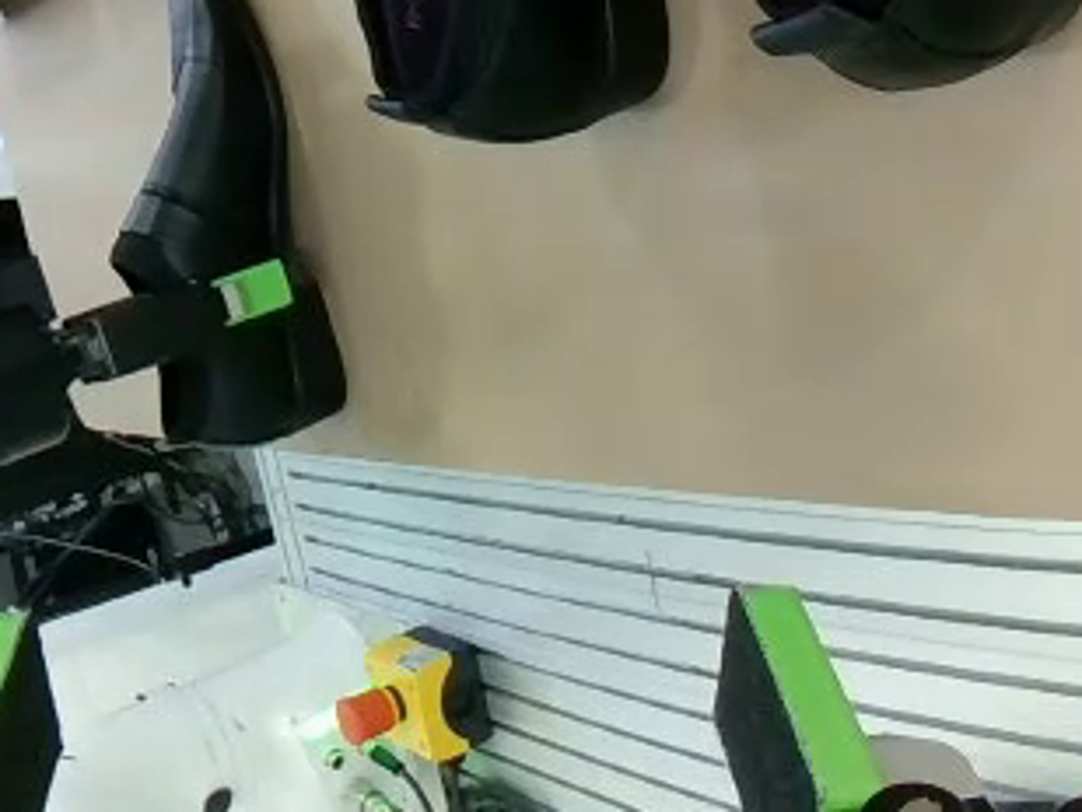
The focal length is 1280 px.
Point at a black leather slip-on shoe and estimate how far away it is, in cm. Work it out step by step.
Location: (211, 215)
Edge pixels: (128, 218), (288, 181)
Span in the image = sqrt((288 - 128)**2 + (218 - 181)**2) = 164 px
True span ~ 8.8 cm
Distance = focal length * true span / span in the image = 1280 * 8.8 / 164 = 68.7 cm
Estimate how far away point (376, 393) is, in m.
0.66
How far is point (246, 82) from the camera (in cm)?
65.7
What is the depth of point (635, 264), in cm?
47.1
